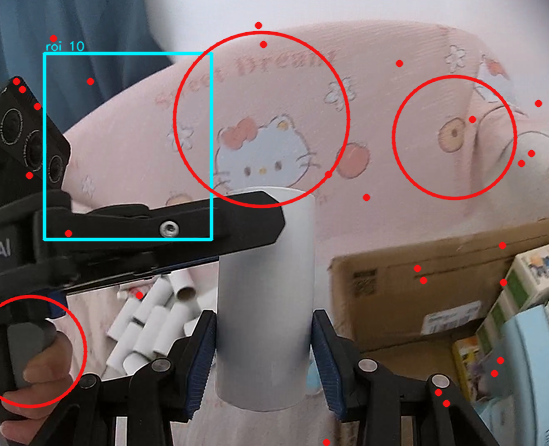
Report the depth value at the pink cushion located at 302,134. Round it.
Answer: 18 inches
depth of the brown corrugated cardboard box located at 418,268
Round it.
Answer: 8 inches
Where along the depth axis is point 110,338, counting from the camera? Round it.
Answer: 15 inches
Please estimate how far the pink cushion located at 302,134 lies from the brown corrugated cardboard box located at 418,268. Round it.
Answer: 14 inches
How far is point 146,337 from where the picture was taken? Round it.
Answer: 14 inches
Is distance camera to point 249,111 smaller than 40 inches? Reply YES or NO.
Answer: YES
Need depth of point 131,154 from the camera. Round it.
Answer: 19 inches
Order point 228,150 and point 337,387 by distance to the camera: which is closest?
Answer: point 337,387
